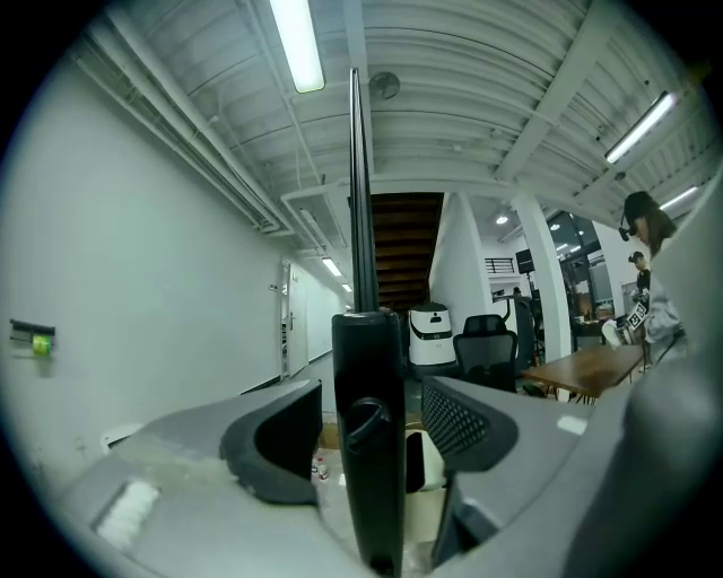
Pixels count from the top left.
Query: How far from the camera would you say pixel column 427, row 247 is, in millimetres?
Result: 2526 mm.
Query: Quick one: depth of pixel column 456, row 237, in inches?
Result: 75 in.
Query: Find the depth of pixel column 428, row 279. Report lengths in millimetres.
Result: 2969 mm.
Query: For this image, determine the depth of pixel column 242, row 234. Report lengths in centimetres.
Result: 183 cm.
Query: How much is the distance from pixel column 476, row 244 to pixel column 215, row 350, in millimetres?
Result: 2858 mm.
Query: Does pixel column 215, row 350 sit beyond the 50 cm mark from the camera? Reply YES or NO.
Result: YES.
